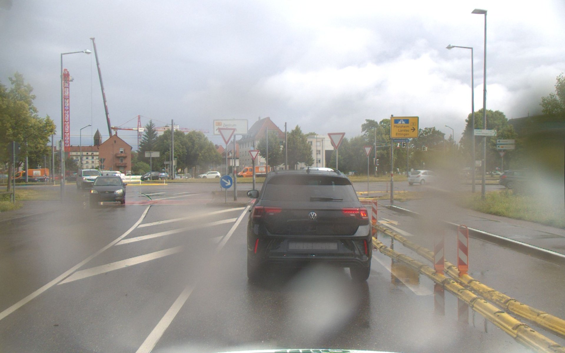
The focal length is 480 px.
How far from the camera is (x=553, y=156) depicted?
23526 millimetres

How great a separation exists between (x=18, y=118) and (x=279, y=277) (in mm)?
35961

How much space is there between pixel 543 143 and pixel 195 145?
715 inches

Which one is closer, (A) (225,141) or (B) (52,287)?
(B) (52,287)

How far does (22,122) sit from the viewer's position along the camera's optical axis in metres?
36.8

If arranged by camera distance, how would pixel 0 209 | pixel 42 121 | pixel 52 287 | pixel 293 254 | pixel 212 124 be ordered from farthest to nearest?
pixel 42 121 → pixel 212 124 → pixel 0 209 → pixel 52 287 → pixel 293 254

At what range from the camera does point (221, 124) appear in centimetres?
2523

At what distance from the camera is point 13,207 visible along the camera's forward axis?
69.1ft

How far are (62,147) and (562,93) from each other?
1091 inches

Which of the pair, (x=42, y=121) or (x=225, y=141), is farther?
(x=42, y=121)

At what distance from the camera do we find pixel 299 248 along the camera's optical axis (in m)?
6.16

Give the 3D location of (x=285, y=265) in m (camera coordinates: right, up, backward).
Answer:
(-0.02, -1.15, -6.20)

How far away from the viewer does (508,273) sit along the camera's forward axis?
6889 millimetres

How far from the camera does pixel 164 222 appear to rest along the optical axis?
15084mm

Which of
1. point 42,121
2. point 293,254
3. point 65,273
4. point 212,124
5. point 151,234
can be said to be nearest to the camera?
point 293,254

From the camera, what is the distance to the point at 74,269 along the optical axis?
7.70 metres

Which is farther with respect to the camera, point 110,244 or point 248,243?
point 110,244

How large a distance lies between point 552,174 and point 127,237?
21.0m

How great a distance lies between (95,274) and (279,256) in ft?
10.3

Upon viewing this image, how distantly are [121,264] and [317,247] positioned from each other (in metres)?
3.82

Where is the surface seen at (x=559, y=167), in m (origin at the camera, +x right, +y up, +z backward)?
(14.13, 0.32, -24.64)

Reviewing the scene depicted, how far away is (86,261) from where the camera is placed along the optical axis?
8.57 metres

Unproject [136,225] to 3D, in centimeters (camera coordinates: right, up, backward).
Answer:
(-460, -151, -1456)
